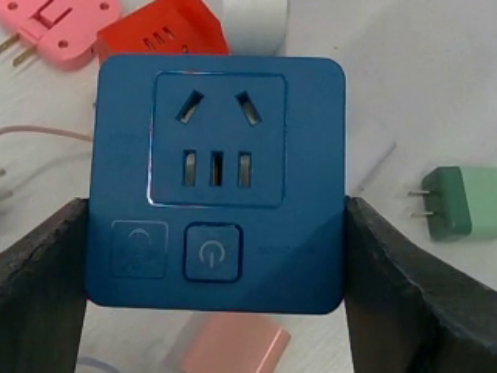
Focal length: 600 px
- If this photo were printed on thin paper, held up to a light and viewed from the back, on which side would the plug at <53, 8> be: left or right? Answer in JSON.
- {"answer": "right"}
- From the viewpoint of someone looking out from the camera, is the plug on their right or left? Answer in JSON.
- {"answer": "left"}
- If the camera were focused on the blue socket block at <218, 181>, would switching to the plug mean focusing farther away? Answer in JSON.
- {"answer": "yes"}
